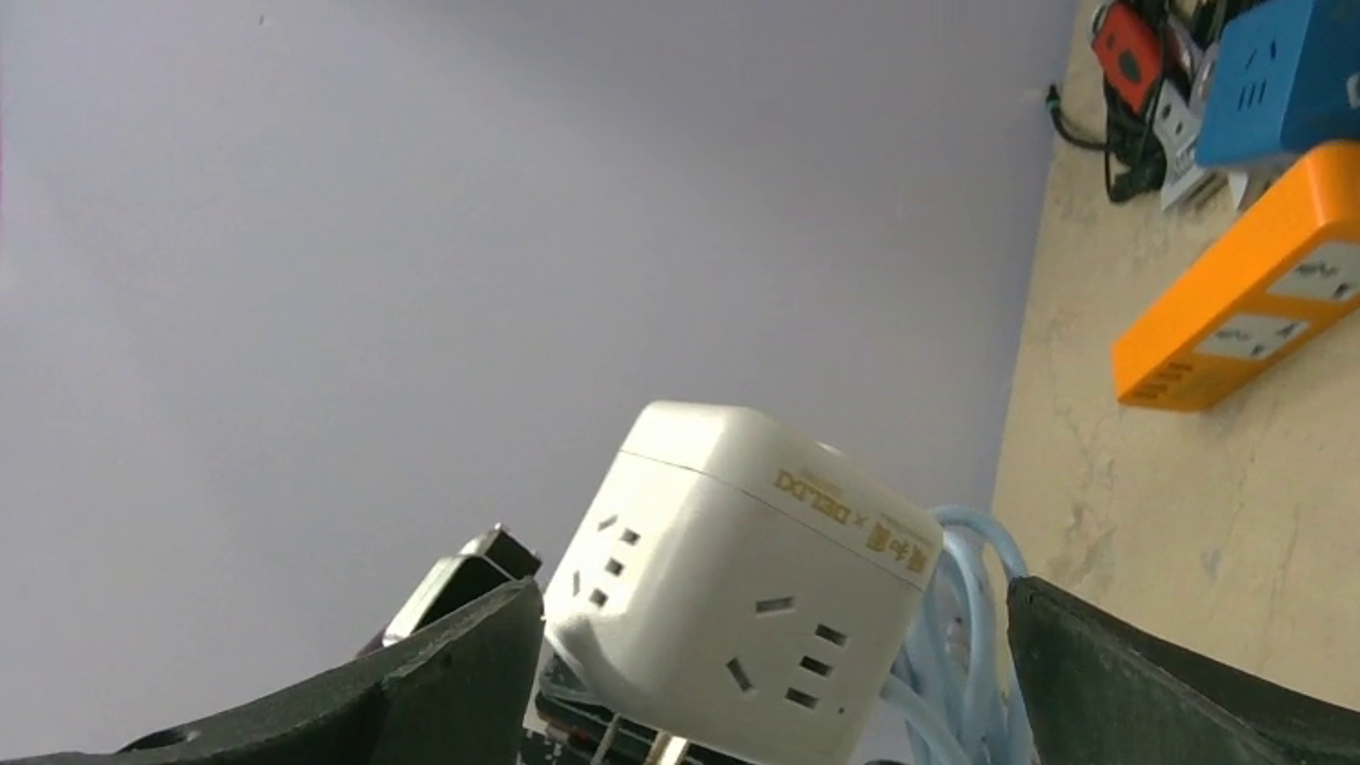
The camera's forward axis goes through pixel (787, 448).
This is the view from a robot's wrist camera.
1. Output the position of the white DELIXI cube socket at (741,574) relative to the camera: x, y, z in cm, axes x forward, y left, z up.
(14.0, 0.8, -2.2)
